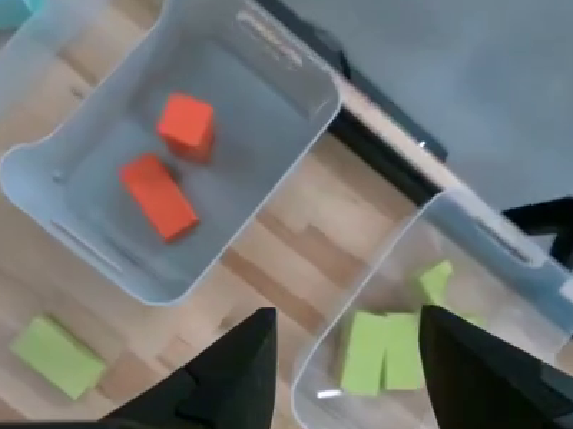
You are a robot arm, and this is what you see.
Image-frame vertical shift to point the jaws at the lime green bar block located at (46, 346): Down
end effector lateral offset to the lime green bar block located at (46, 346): Left 20.7 cm
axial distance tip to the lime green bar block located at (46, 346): 19.6 cm
